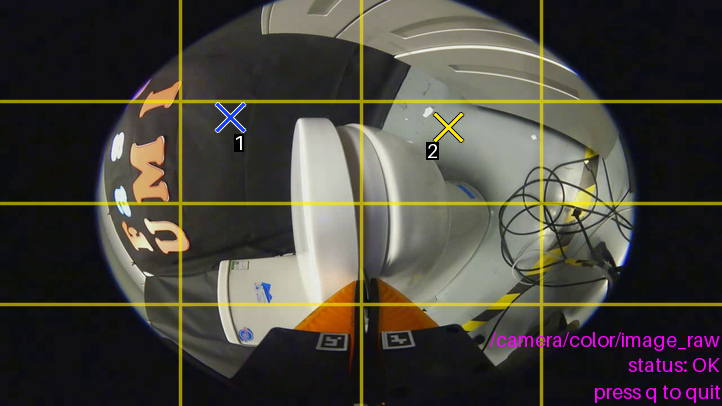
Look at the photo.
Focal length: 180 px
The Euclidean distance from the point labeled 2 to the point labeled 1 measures 1131 mm.
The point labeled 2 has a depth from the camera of 739 mm.
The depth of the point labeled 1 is 627 mm.
